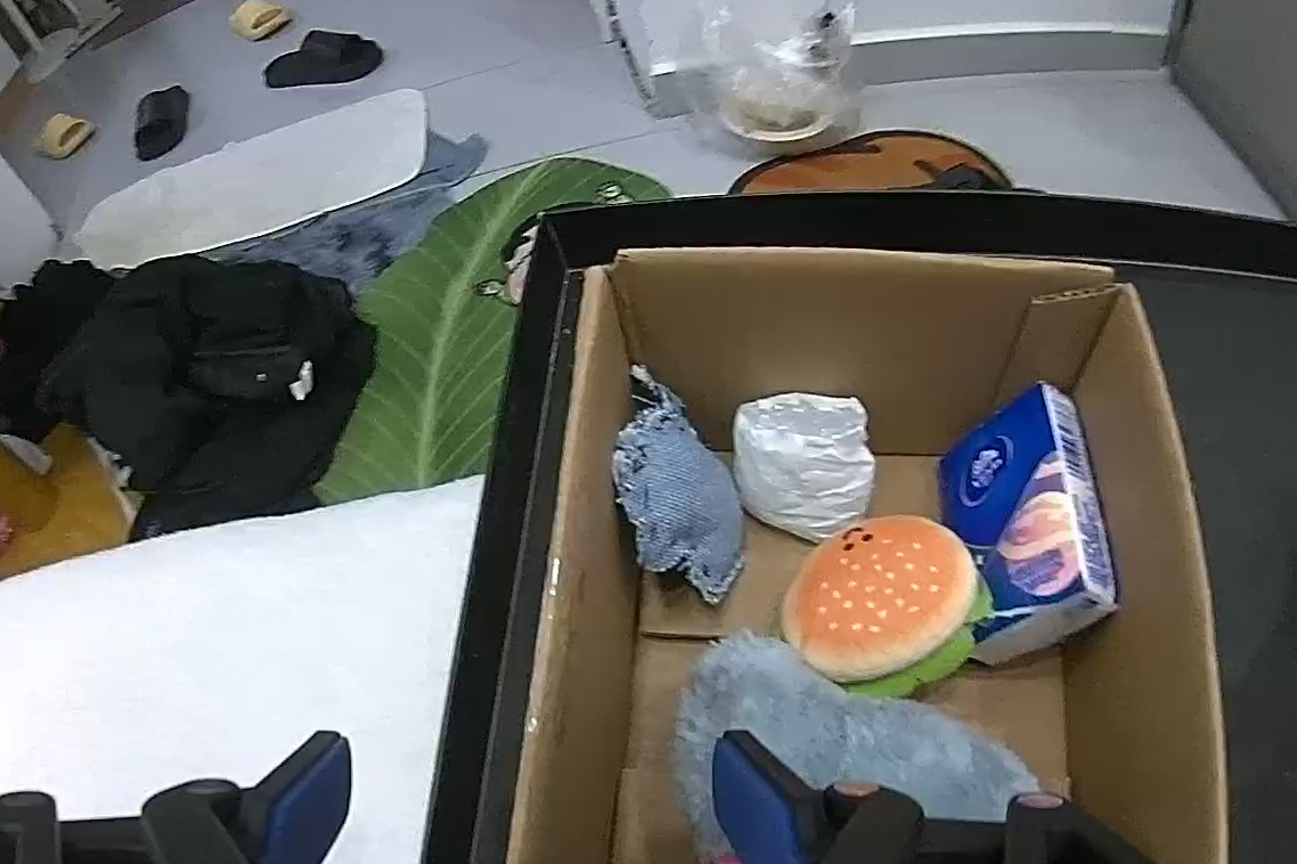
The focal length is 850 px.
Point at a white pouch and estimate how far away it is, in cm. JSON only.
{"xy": [802, 446], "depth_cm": 24.1}
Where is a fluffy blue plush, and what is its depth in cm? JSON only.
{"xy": [751, 682], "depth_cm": 19.3}
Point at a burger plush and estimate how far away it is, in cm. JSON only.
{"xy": [884, 600], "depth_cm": 21.6}
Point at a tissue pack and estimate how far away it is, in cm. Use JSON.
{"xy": [1017, 487], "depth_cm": 21.8}
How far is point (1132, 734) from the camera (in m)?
0.172
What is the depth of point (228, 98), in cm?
150.4
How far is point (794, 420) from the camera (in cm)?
24.4
